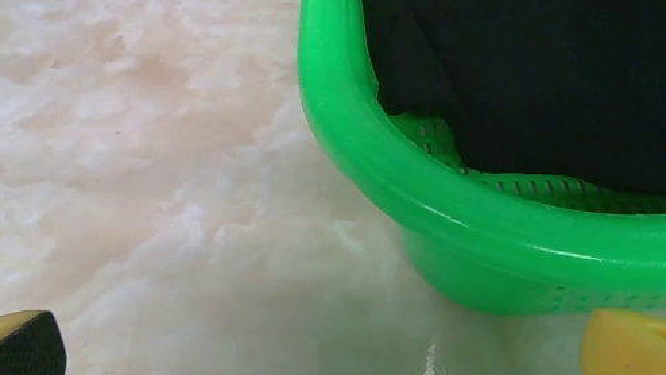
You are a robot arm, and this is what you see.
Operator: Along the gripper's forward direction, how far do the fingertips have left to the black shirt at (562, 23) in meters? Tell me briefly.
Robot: The black shirt at (562, 23): 0.11 meters.
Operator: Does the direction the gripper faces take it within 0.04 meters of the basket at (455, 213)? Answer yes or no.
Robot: yes
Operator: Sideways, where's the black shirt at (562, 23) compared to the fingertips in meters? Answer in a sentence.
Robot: It's 0.08 meters right.
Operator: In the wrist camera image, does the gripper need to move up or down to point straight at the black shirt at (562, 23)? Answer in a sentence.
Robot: The answer is up.
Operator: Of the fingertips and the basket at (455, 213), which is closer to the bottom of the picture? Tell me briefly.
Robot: The fingertips are closer to the bottom edge than the basket at (455, 213).
